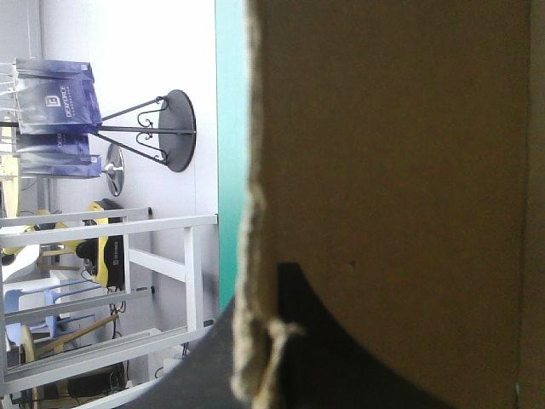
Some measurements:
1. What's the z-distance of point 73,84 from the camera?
308 cm
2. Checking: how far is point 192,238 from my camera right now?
272 cm
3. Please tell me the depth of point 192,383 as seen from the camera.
7 cm
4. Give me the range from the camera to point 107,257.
377 cm
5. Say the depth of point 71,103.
307 cm
